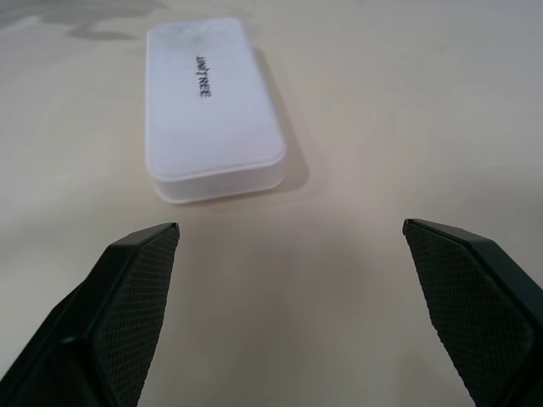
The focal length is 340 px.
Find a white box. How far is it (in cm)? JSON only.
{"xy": [215, 142], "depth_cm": 16.3}
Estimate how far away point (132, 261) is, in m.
0.069
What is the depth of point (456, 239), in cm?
7.5
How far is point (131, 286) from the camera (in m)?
0.067
